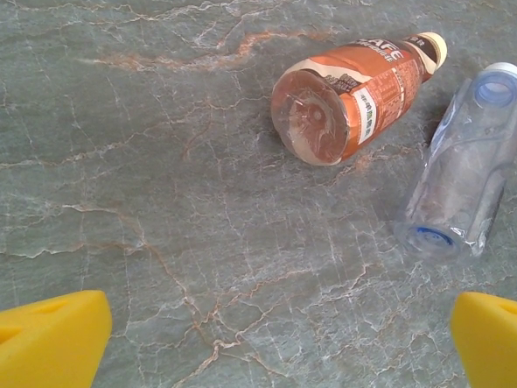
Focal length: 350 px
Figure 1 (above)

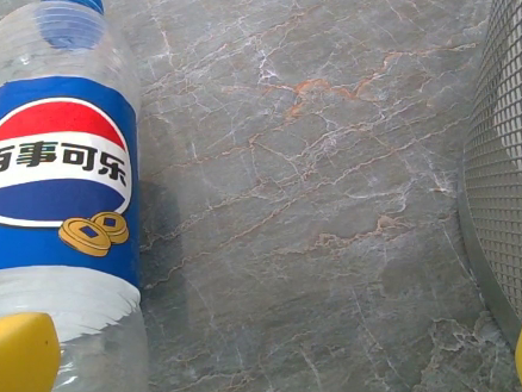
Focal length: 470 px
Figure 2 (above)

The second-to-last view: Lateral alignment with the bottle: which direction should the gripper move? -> right
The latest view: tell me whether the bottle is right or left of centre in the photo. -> left
